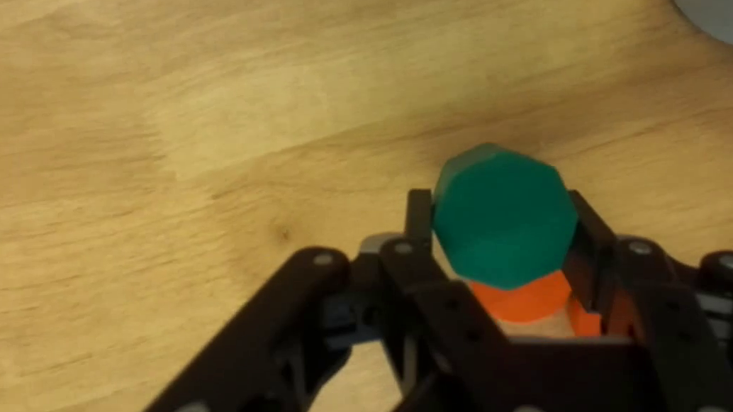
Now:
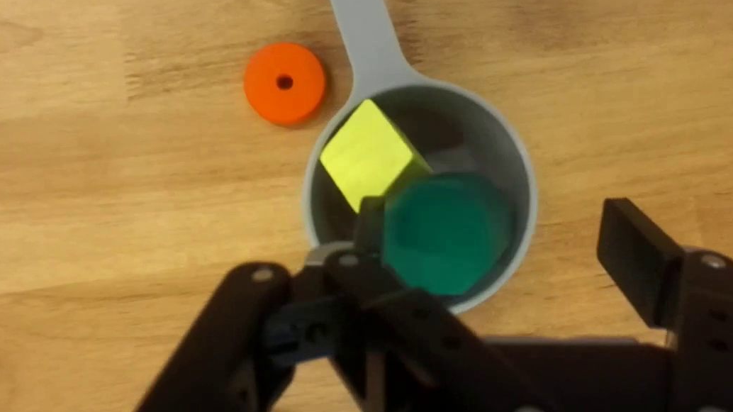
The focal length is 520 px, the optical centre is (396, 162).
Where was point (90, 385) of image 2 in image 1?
hidden
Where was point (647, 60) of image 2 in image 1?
out of view
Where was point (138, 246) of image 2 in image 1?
[425, 72]
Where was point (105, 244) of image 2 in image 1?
[388, 75]
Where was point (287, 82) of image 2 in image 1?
out of view
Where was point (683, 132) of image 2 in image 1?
out of view
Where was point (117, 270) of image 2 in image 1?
[405, 104]
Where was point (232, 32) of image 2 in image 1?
out of view
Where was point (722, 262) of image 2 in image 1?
on the gripper
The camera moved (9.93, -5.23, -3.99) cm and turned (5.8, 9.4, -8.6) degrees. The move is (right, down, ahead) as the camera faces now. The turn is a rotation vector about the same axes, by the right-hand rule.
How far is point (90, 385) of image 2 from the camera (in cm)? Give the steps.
Match in image 1: hidden, so can't triangulate
Estimated depth ~ 23.3 cm
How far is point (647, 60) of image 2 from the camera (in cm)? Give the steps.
Match in image 1: out of view, so can't triangulate
Estimated depth ~ 25.9 cm
